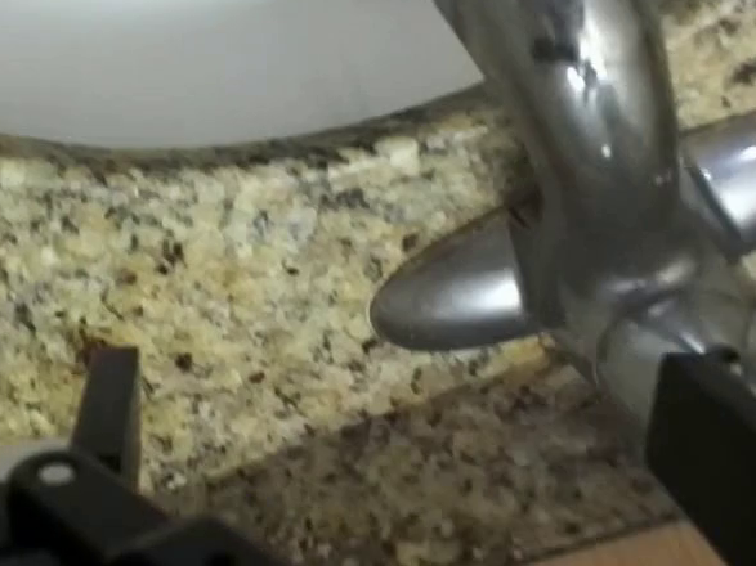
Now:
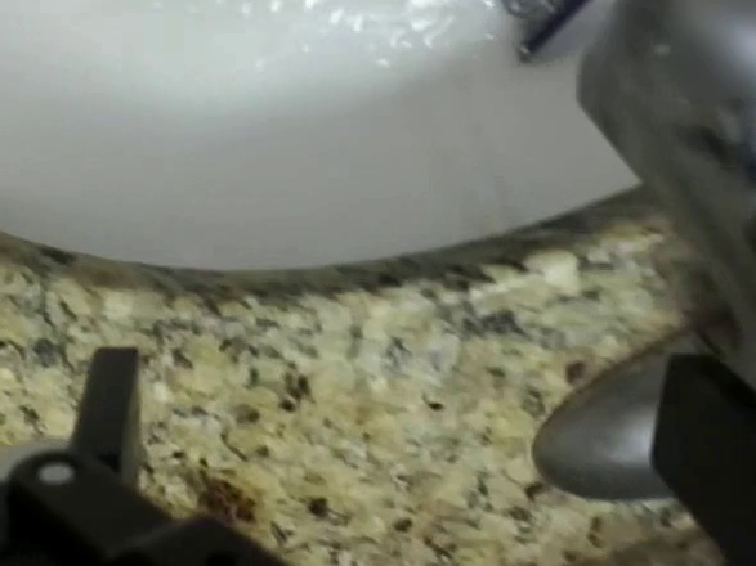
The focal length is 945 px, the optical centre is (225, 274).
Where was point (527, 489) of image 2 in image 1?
[363, 344]
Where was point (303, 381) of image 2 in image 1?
[178, 247]
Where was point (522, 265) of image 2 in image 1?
[372, 149]
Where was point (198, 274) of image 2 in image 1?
[88, 150]
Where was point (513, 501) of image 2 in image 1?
[351, 355]
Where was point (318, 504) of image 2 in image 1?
[184, 359]
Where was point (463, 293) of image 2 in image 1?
[321, 172]
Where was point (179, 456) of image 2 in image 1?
[61, 315]
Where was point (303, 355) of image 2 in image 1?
[179, 224]
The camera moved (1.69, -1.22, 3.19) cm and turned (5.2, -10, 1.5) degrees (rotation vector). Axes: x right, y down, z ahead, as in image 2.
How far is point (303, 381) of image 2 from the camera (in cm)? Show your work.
Same point in image 1: (178, 247)
Lens distortion: small
Without the rotation = (178, 247) rotated by (-5.2, 10, -1.5) degrees = (344, 332)
Parallax in y = 332 - 381 = -49 px
Pixels from centre = 332 - 274 = 58 px
Depth = (focal length × move down - pixels from centre × move ahead) / parallax = (945 × (-1.22) - 58 × 3.19) / (-49) = (-1152.9 - 185.02) / (-49) = -1337.92 / (-49) = 27.3 cm
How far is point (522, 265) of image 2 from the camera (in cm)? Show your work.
Same point in image 1: (372, 149)
Lens distortion: small
Without the rotation = (372, 149) rotated by (-5.2, 10, -1.5) degrees = (543, 226)
Parallax in y = 226 - 265 = -39 px
Pixels from centre = 226 - 274 = -48 px
Depth = (focal length × move down - pixels from centre × move ahead) / parallax = (945 × (-1.22) - (-48) × 3.19) / (-39) = (-1152.9 - (-153.12)) / (-39) = -999.78 / (-39) = 25.6 cm
